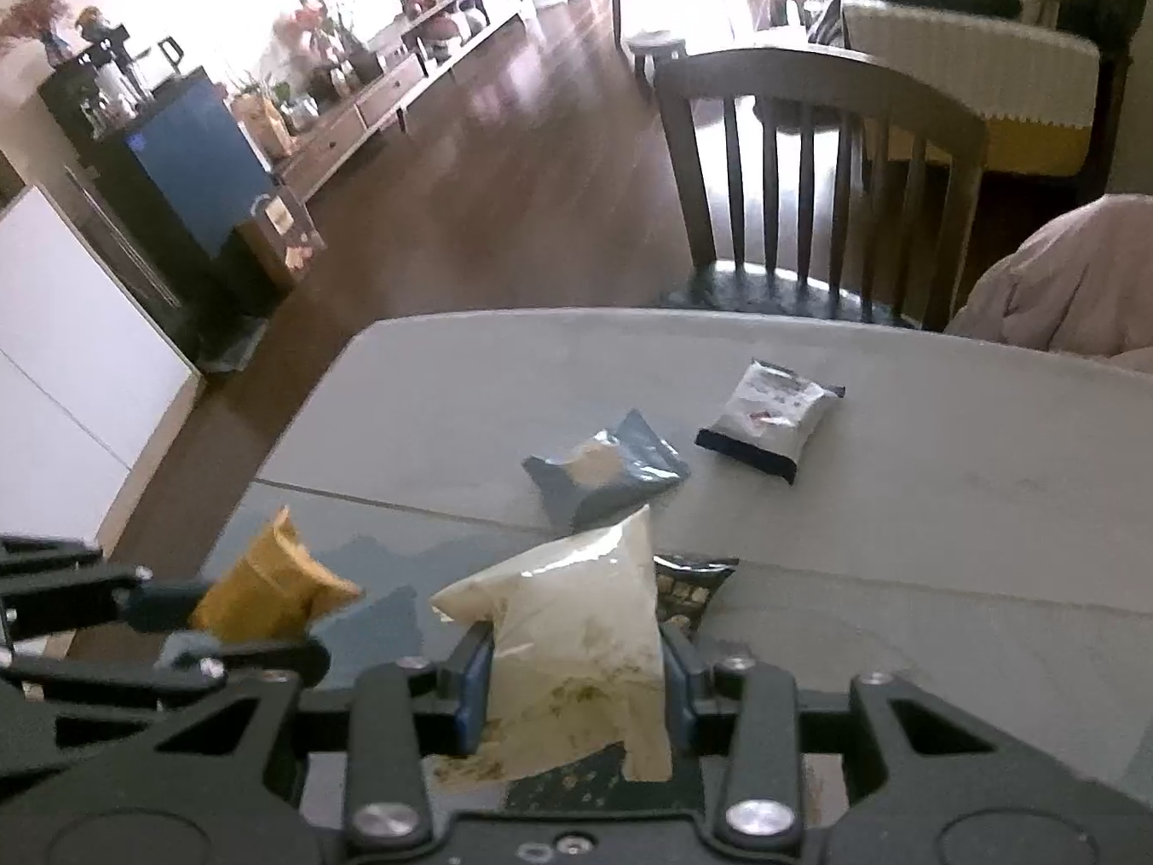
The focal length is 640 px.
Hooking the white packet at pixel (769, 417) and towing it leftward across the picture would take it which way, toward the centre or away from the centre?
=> toward the centre
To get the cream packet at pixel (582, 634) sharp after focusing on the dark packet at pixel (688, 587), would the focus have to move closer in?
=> yes
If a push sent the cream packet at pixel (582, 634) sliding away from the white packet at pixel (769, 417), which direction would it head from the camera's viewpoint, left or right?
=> left
